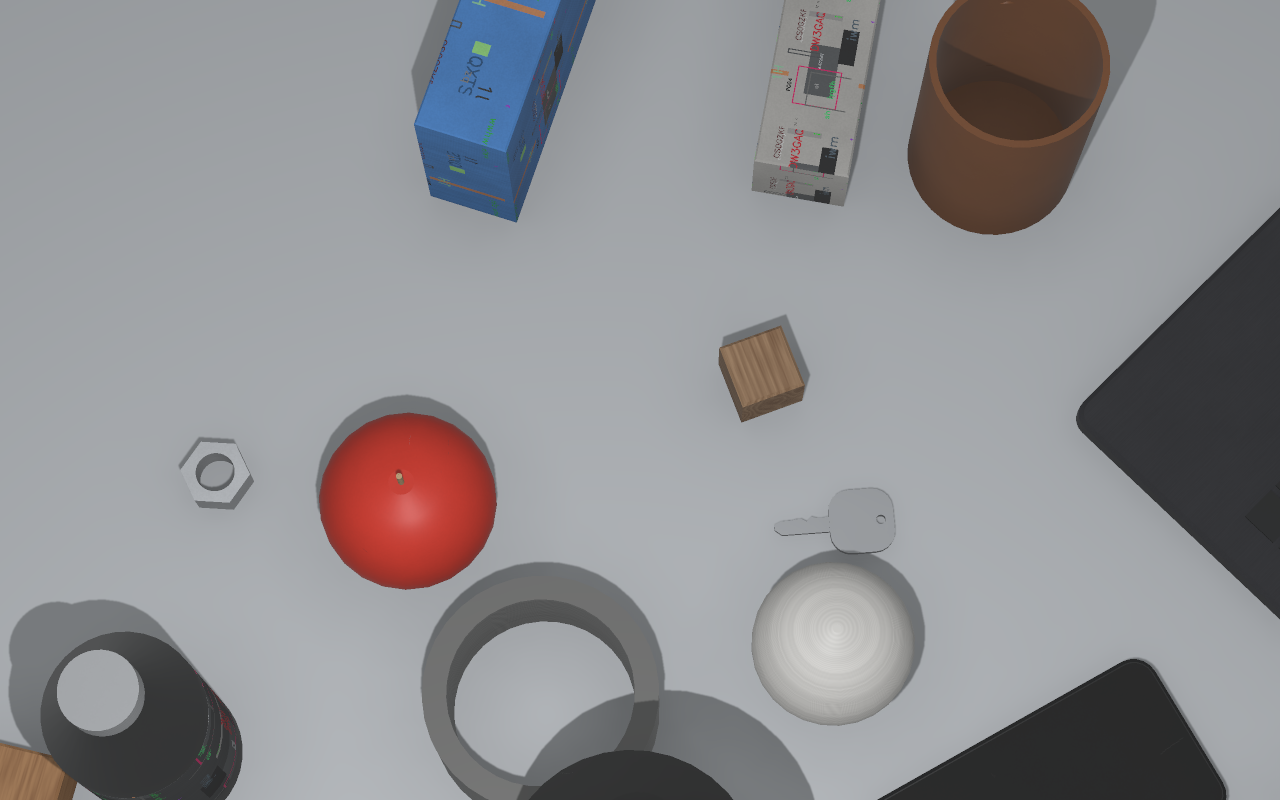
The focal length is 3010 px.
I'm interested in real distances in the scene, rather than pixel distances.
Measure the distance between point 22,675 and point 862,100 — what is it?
43.0 centimetres

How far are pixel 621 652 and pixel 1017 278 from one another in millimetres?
242

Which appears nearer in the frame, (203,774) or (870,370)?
(203,774)

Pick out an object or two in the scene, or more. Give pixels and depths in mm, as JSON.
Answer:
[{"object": "block", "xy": [761, 373], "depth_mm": 1265}, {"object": "nut", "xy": [206, 458], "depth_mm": 1276}]

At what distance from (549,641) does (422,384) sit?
125 mm

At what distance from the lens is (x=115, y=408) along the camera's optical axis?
1293 mm

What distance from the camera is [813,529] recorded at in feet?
4.178

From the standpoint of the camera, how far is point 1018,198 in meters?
1.263

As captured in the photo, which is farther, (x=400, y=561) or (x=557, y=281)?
(x=557, y=281)

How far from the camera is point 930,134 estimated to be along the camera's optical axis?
1246 mm

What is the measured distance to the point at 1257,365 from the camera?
4.202ft

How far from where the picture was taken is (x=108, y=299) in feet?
4.282

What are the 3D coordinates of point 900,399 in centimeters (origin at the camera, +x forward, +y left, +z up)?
(129.1, -11.2, 0.0)

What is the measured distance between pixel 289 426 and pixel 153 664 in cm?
18.4

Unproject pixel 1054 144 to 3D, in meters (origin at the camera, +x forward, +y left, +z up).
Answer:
(1.205, -0.166, 0.102)

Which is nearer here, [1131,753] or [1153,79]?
[1131,753]

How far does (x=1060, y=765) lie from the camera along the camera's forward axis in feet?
4.072

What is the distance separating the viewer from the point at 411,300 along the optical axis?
4.278ft
